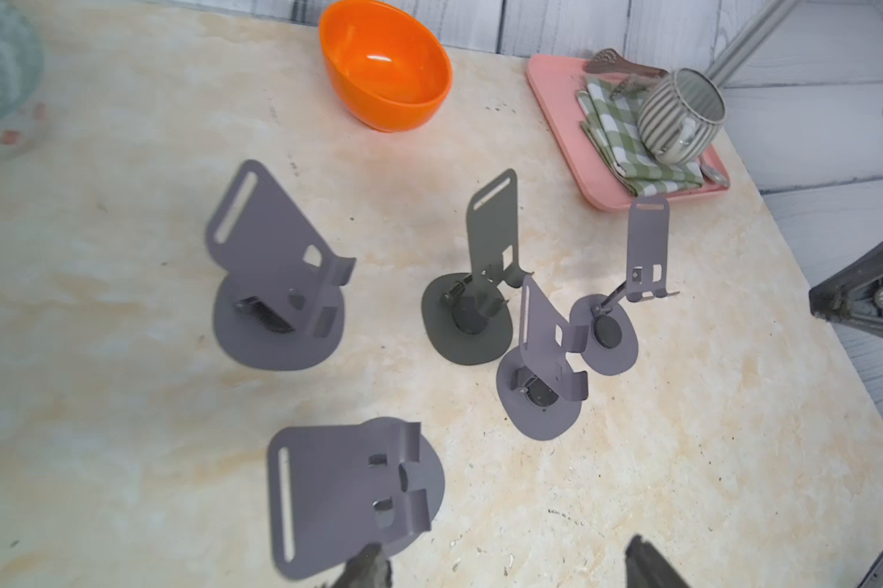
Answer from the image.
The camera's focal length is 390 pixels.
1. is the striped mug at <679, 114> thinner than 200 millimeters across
yes
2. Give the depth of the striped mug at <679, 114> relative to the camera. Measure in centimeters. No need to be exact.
47 centimeters
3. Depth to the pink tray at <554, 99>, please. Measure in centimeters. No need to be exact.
50 centimeters
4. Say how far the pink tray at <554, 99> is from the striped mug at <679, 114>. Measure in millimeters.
150 millimeters
